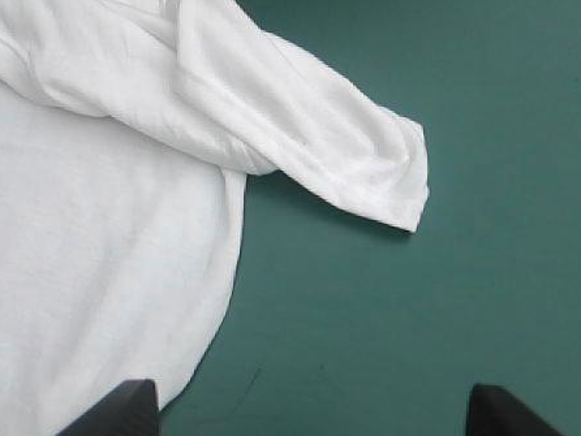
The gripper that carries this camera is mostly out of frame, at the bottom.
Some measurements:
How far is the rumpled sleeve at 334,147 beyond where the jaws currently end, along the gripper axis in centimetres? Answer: 27.0 cm.
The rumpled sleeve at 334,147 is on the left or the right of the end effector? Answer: Right.
